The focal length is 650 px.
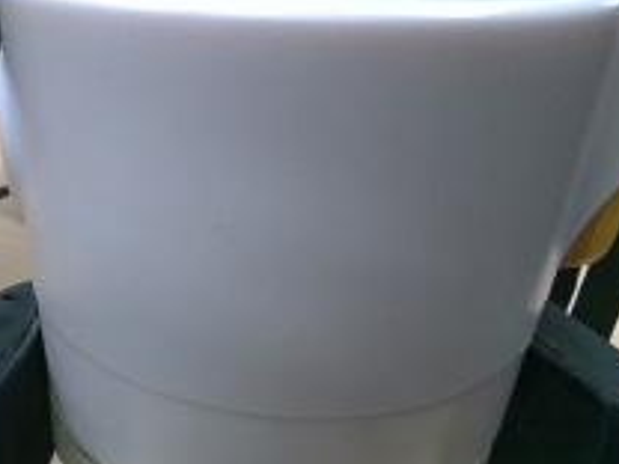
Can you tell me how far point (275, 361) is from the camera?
5.5 centimetres

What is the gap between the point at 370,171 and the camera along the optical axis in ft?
0.161

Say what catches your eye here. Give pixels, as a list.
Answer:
- lid (313,171)

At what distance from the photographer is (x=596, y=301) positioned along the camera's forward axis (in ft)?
0.558

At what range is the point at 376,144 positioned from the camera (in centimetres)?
4.8

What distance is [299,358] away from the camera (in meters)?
0.055
